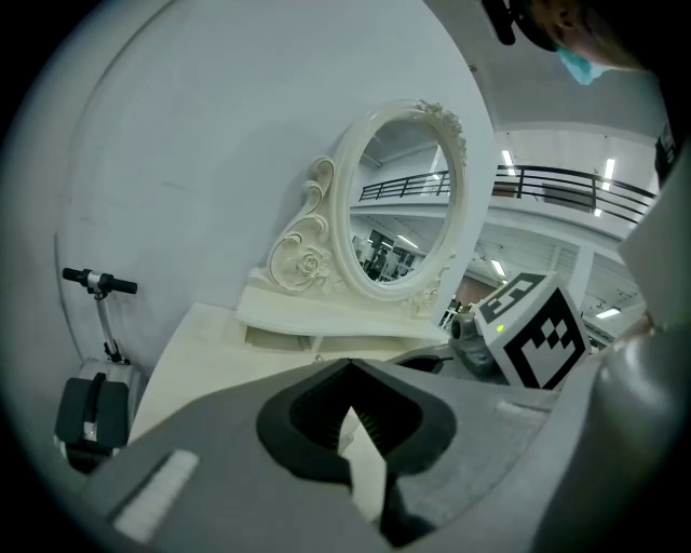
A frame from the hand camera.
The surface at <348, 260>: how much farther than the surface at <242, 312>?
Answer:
160 mm
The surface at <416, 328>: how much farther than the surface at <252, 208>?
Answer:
212 mm
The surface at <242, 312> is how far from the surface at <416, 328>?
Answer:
519 mm
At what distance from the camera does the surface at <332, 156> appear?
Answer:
332 mm
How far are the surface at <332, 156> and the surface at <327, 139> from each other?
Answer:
47 mm
